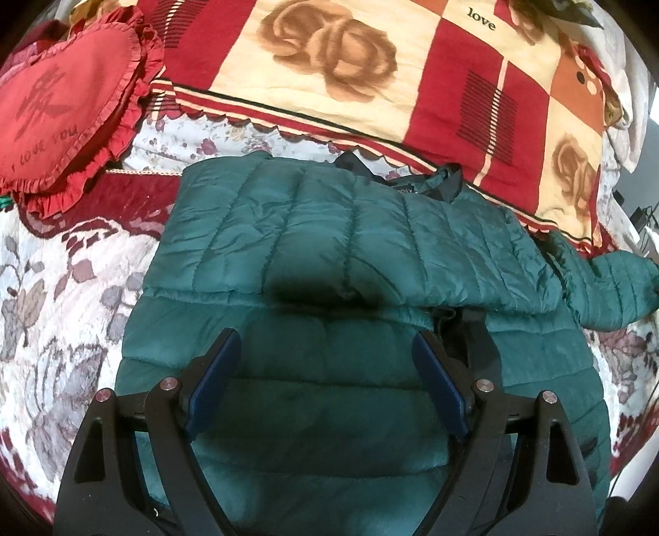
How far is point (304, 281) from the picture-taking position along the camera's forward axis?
14.7cm

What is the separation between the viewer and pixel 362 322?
150 millimetres

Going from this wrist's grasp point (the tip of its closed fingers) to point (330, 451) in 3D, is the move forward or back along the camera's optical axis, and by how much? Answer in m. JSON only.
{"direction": "back", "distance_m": 0.032}

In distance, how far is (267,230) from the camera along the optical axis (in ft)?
0.554

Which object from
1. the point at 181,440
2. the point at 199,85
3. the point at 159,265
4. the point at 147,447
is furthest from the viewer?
the point at 199,85

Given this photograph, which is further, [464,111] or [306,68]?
[464,111]

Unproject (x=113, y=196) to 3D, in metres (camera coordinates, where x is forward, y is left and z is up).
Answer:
(0.256, 0.303, 0.106)

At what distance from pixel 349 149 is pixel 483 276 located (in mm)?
227

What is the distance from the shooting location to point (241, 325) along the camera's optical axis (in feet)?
0.445

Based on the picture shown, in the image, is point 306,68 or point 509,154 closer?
point 306,68

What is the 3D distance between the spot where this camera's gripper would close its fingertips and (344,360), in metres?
0.018

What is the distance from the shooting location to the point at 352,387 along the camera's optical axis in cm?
12.2

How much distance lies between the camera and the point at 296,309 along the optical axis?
14.9 centimetres

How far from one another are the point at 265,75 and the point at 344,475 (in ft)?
1.308

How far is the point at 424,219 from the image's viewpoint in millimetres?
212

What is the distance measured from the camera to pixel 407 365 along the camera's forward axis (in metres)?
0.134

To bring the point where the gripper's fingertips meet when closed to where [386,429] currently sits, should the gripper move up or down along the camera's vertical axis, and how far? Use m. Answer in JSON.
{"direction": "down", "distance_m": 0.046}

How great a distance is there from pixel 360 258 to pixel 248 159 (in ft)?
0.543

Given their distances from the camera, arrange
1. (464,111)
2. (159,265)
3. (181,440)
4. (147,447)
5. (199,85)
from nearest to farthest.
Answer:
1. (181,440)
2. (147,447)
3. (159,265)
4. (199,85)
5. (464,111)

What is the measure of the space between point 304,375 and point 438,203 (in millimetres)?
223

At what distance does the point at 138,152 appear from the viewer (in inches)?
10.98

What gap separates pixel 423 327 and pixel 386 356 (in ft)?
0.139

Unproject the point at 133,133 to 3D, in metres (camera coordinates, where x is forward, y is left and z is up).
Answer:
(0.259, 0.292, 0.206)

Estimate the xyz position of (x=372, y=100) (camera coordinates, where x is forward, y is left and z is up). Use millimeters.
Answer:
(274, -61, 221)

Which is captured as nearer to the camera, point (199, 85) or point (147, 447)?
point (147, 447)

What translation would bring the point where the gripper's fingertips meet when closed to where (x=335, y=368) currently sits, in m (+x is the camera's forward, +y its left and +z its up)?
(-0.003, -0.005, -0.017)

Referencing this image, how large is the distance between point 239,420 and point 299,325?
6.4cm
